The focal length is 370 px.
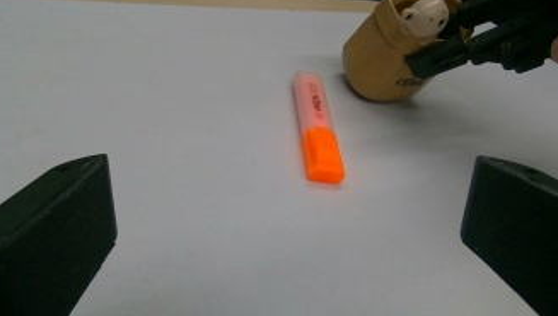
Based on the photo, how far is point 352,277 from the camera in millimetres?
203

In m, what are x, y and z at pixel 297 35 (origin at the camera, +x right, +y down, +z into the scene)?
(0.020, -0.133, 0.405)

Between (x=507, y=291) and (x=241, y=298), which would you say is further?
(x=507, y=291)

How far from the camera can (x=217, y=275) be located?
0.598 ft

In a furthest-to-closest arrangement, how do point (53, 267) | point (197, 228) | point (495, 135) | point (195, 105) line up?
1. point (495, 135)
2. point (195, 105)
3. point (197, 228)
4. point (53, 267)

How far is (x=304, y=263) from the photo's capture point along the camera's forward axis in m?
0.201

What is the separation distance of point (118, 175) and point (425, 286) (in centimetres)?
18.7

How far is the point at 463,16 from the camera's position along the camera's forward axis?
0.935 feet

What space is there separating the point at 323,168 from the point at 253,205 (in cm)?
5.5

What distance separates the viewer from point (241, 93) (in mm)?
301

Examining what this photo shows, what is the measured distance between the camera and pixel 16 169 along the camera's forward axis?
193 mm

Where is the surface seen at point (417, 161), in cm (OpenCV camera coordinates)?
(10.9, 0.3, 29.6)

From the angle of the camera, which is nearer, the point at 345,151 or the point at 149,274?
the point at 149,274

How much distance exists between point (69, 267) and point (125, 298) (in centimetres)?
10.7

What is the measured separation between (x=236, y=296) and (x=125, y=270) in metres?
0.054

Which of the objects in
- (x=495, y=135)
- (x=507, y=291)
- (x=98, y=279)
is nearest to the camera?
(x=98, y=279)

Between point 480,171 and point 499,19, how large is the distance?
0.785ft

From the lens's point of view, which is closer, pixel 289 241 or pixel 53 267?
pixel 53 267

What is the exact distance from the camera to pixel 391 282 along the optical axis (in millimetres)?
207

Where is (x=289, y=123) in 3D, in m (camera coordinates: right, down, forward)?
(0.008, -0.026, 0.288)

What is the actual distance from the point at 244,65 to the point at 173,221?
0.180 metres

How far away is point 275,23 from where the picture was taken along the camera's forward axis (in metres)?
0.414

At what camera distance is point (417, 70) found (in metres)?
0.296
